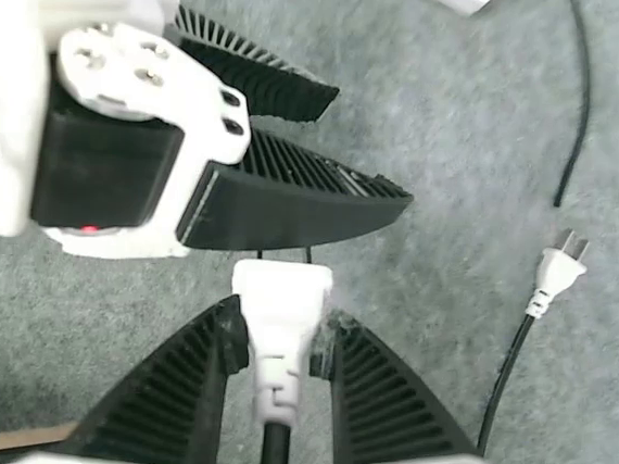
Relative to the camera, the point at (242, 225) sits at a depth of 11 cm.
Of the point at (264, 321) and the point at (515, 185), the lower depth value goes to the point at (264, 321).
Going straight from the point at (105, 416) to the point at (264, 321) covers 5 cm.
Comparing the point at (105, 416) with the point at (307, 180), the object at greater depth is the point at (307, 180).
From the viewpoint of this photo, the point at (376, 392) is 10 cm away.
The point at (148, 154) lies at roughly 9 cm from the camera.
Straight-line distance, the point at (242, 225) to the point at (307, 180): 2 cm.
